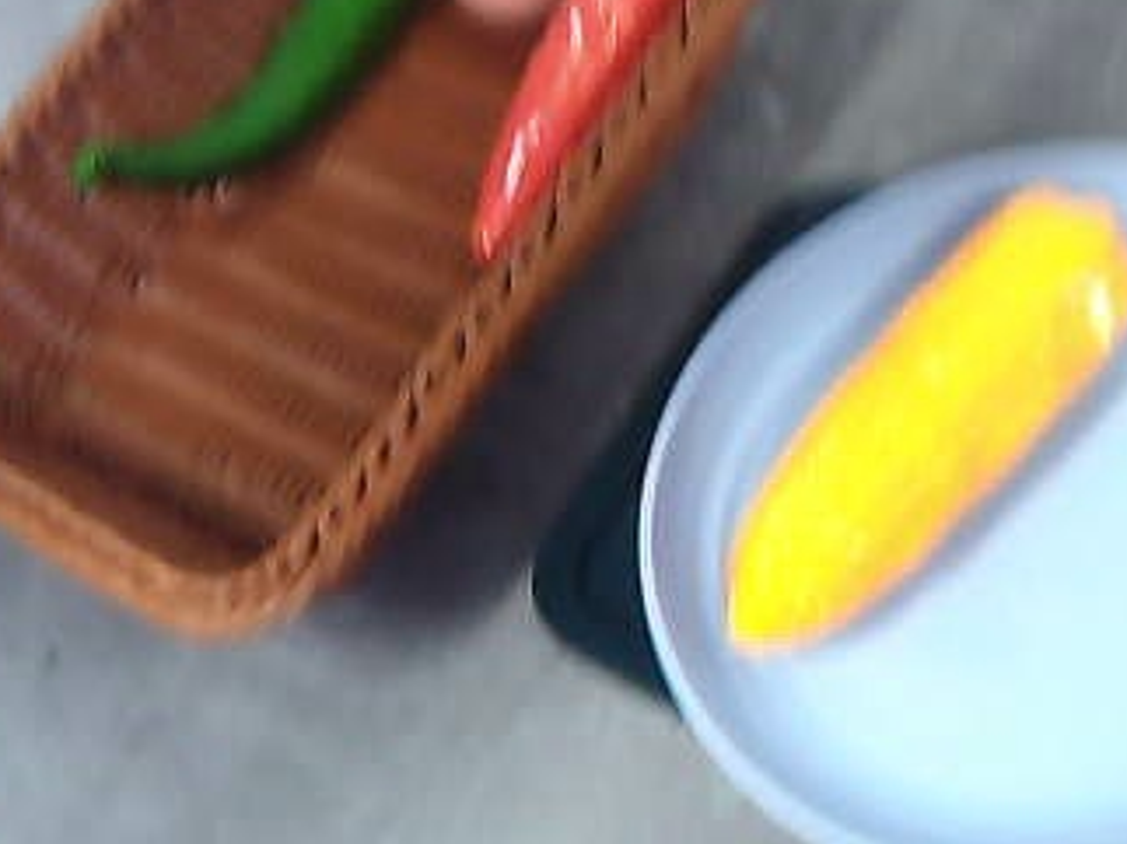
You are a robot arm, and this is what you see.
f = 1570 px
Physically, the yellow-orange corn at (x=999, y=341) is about 14.0 centimeters in length.
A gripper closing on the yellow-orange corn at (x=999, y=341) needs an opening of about 4.6 centimeters.
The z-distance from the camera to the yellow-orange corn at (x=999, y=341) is 37.8 centimeters.
